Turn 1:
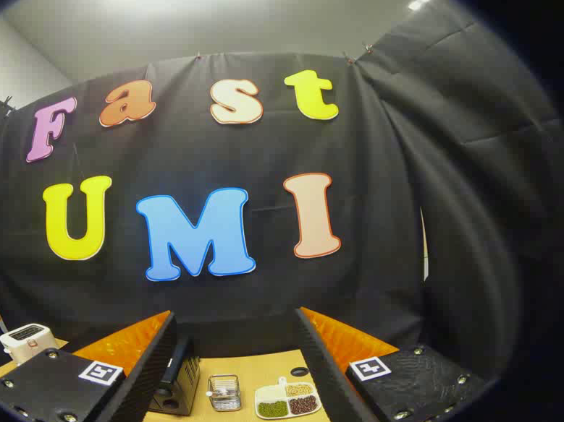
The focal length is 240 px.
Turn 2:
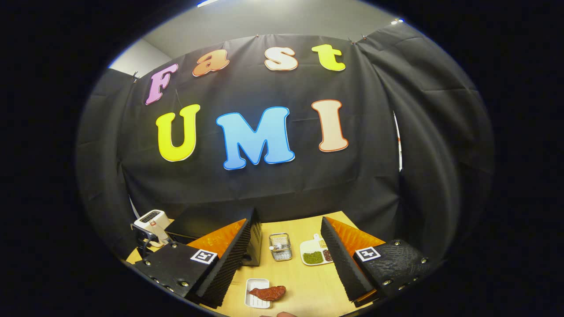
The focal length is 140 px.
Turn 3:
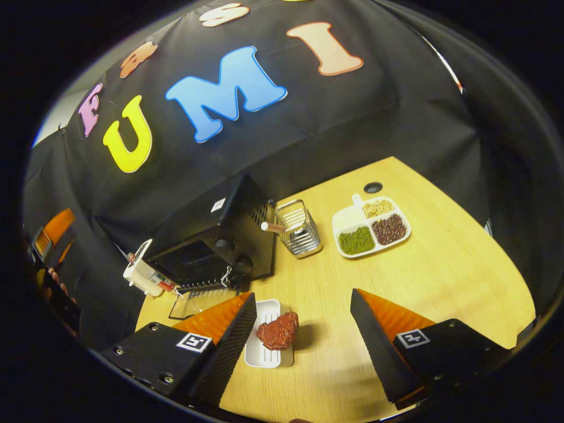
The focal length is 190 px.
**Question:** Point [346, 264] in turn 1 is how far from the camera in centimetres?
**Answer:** It's roughly 74.3 cm from the lens.

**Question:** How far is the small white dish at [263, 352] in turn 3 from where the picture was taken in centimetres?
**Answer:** It's roughly 23.3 cm from the lens.

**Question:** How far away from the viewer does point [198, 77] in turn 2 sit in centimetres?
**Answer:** 54.7 cm, roughly.

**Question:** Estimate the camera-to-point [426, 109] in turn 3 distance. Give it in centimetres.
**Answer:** Close to 39.1 cm.

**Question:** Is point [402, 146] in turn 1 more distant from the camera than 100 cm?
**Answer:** no

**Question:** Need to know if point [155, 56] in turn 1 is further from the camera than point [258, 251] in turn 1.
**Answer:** yes

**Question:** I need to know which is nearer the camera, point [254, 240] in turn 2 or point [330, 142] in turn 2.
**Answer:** Going with point [254, 240] in turn 2.

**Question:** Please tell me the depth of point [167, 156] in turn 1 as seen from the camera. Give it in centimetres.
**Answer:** I'd say 65.8 cm.

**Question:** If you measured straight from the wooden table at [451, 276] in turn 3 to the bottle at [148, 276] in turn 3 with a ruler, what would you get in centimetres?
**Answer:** 76.8 cm or so.

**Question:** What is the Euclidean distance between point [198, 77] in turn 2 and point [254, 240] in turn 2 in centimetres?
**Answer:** Roughly 93.1 cm.

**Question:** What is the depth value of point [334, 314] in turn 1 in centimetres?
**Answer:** Depth: 71.4 cm.

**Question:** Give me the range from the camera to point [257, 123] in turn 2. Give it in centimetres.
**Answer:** The depth is 61.7 cm.

